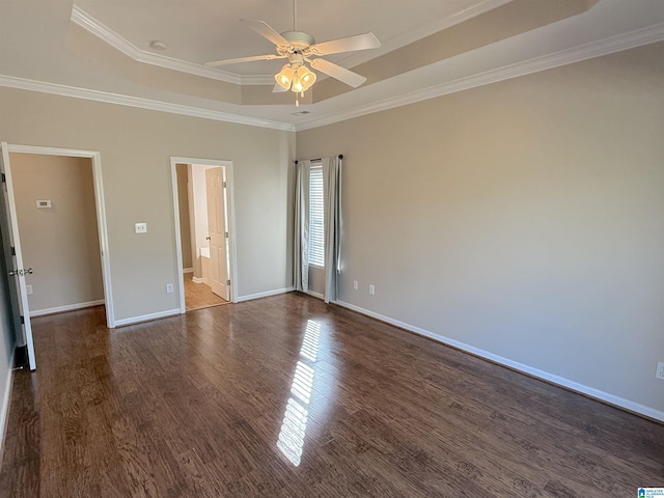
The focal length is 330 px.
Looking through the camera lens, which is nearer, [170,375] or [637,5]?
[637,5]

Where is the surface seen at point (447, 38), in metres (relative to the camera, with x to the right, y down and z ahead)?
(0.98, -1.79, 2.82)

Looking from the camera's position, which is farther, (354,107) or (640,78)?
(354,107)

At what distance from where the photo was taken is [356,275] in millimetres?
4922

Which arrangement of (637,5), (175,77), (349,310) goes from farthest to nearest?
(349,310) > (175,77) > (637,5)

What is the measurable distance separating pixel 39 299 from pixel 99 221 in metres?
1.77

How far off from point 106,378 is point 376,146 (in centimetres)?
394

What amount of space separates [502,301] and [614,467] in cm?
149

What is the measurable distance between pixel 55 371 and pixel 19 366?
419 millimetres

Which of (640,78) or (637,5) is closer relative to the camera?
(637,5)

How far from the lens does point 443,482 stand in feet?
6.53

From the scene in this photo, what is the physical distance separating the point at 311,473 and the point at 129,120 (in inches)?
172

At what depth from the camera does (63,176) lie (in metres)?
4.78

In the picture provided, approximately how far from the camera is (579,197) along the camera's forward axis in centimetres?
276

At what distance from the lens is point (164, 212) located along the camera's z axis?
453cm

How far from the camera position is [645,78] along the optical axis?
240 cm

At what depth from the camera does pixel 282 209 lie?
18.9ft

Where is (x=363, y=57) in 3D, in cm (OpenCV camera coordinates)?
(33, -199, 345)

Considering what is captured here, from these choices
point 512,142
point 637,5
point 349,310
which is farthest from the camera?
point 349,310

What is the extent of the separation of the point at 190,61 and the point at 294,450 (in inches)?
158

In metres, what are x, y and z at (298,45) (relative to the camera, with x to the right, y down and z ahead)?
(-0.22, -1.31, 2.13)

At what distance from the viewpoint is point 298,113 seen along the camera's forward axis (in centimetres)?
477

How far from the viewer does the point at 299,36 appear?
2.09m
